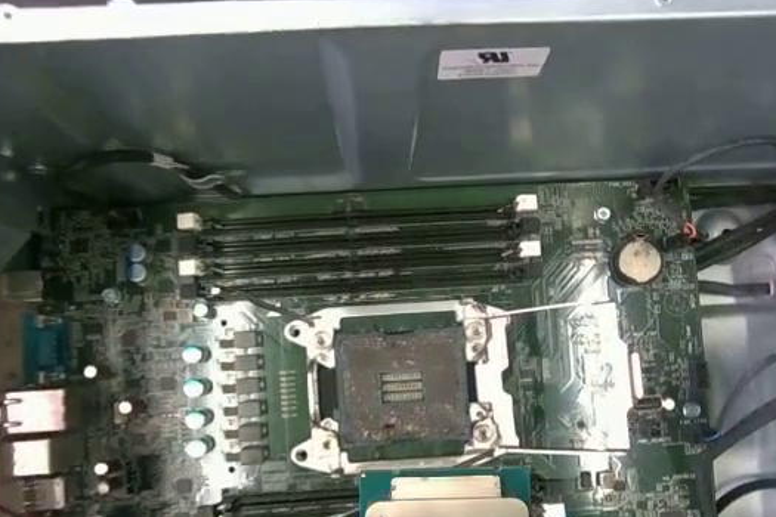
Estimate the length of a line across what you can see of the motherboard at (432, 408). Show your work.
Actual size ≈ 28.6 cm
Edges: (87, 423), (704, 398)
Size in the image = sqrt((704 - 87)^2 + (423 - 398)^2) = 618 px
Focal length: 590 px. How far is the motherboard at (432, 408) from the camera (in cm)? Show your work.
Distance = focal length * actual size / size in the image = 590 * 28.6 / 618 = 27.3 cm
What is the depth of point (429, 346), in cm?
26.8
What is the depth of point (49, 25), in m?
0.120
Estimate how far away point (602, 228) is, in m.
0.278
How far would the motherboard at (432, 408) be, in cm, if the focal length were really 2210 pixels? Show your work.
Distance = focal length * actual size / size in the image = 2210 * 28.6 / 618 = 102.3 cm
